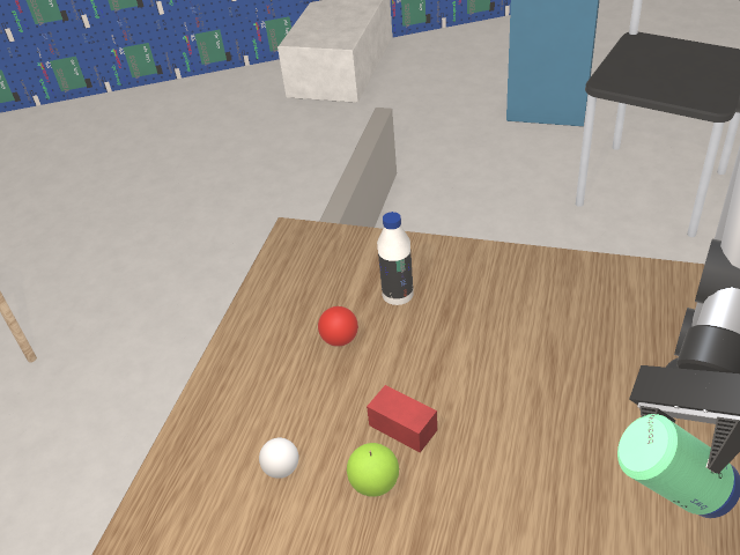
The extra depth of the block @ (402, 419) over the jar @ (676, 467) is 41.0 centimetres.
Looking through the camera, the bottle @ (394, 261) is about 132.9 centimetres away.
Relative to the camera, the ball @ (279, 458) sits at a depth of 112.2 centimetres.
